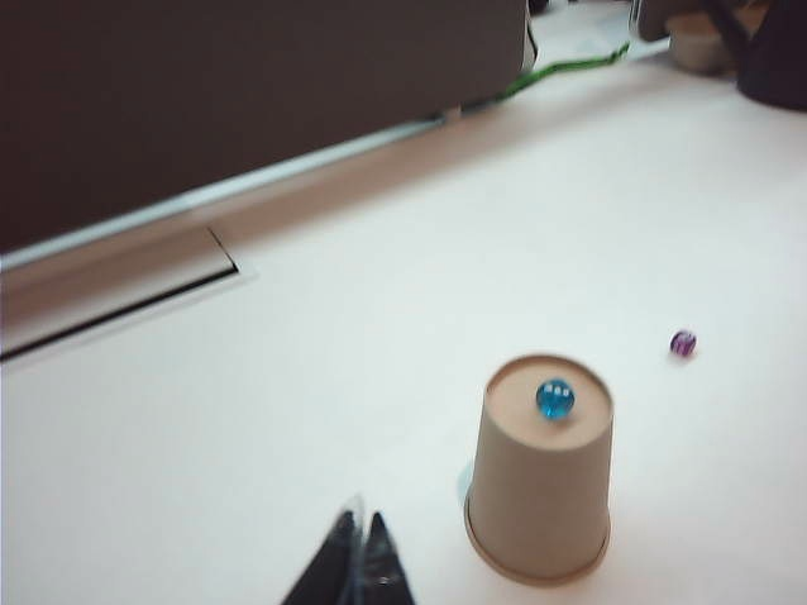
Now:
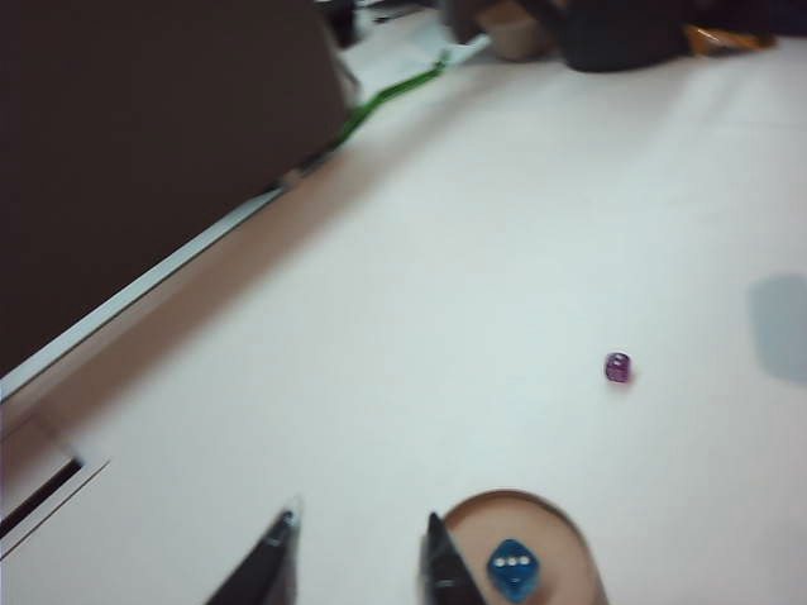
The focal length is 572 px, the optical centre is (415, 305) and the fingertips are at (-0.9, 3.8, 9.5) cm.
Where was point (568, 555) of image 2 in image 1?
[596, 407]
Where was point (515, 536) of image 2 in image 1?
[563, 385]
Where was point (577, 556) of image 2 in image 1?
[602, 409]
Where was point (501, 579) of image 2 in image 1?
[545, 400]
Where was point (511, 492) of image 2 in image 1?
[569, 361]
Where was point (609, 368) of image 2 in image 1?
[675, 342]
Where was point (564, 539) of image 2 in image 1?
[597, 398]
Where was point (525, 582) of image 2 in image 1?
[561, 408]
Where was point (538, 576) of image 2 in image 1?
[571, 410]
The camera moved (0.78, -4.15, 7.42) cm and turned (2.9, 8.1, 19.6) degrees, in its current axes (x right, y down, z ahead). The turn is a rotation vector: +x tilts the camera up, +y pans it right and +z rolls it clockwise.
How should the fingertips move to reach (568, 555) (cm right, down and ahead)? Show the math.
Match in image 1: (596, 407)
Lens distortion: small
With the camera's turn undone = (596, 407) rotated by (-2.9, -8.1, -19.6) degrees = (540, 381)
Disparity in y = 381 - 555 = -174 px
Pixels from centre = 381 - 305 = 76 px
Depth = (focal length * move down - pixels from centre * move ahead) / disparity = (572 * (-4.15) - 76 * 7.42) / (-174) = (-2373.8 - 563.92) / (-174) = -2937.72 / (-174) = 16.9 cm
Right of the camera = (x - centre x) * depth / focal length = (568 - 415) * 16.9 / 572 = 4.5 cm
Down from the camera = (y - centre y) * depth / focal length = (555 - 305) * 16.9 / 572 = 7.4 cm
From the fingertips = (right, down, depth) - fingertips = (4.5, 7.4, 16.9) - (-0.9, 3.8, 9.5) = (5.4, 3.6, 7.4) cm
Between the fingers? no
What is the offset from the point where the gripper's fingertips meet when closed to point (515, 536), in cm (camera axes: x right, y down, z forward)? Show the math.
Match in image 1: (563, 385)
Lens distortion: small
With the camera's turn undone = (563, 385) rotated by (-2.9, -8.1, -19.6) degrees = (504, 372)
Disparity in y = 372 - 536 = -164 px
Pixels from centre = 372 - 305 = 67 px
Depth = (focal length * move down - pixels from centre * move ahead) / disparity = (572 * (-4.15) - 67 * 7.42) / (-164) = (-2373.8 - 497.14) / (-164) = -2870.94 / (-164) = 17.5 cm
Right of the camera = (x - centre x) * depth / focal length = (515 - 415) * 17.5 / 572 = 3.1 cm
Down from the camera = (y - centre y) * depth / focal length = (536 - 305) * 17.5 / 572 = 7.1 cm
From the fingertips = (right, down, depth) - fingertips = (3.1, 7.1, 17.5) - (-0.9, 3.8, 9.5) = (4.0, 3.3, 8.0) cm
Between the fingers? no
